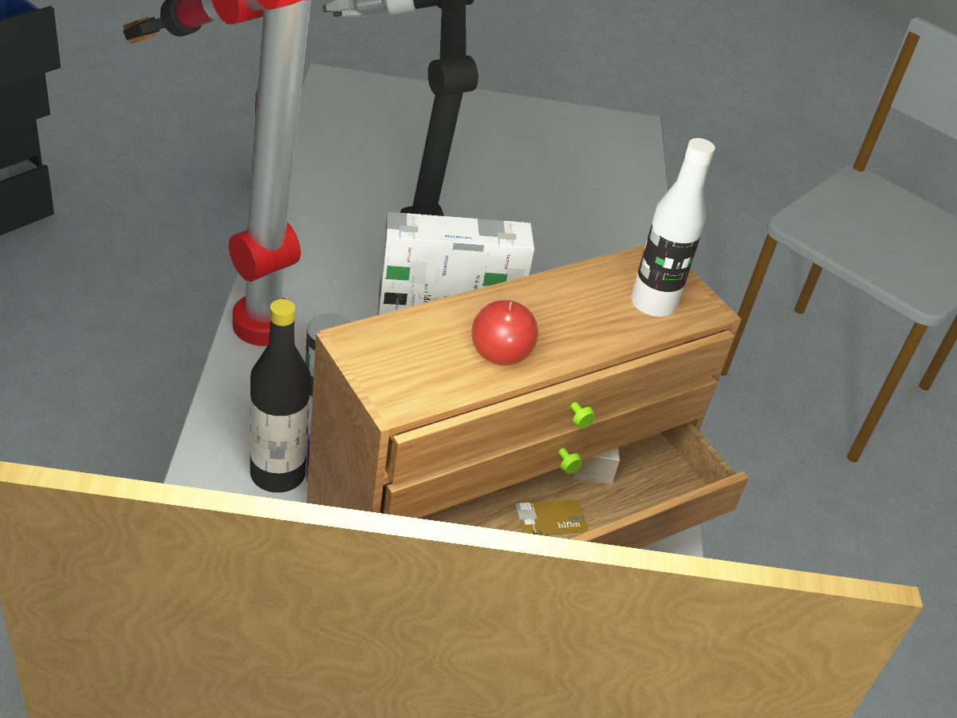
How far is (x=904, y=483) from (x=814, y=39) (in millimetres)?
2253

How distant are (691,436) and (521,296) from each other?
329 mm

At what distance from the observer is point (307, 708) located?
1.121 meters

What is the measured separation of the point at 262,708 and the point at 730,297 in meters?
2.309

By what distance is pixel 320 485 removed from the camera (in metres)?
1.490

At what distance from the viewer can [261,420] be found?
1521 mm

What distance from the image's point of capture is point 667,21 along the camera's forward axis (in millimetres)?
4375

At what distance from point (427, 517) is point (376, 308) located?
1.708 ft

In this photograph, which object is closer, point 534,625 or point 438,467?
point 534,625

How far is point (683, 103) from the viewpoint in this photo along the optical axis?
3.940 metres

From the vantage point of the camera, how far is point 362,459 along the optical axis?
1333 millimetres

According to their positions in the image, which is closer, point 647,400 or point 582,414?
point 582,414

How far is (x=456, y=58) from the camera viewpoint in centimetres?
171.7

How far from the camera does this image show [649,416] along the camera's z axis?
1.504 metres

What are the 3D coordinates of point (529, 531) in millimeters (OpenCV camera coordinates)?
(64, 219, 1495)

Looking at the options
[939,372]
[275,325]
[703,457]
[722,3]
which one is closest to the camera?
[275,325]

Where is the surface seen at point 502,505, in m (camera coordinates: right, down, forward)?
(0.031, 0.189, 1.522)
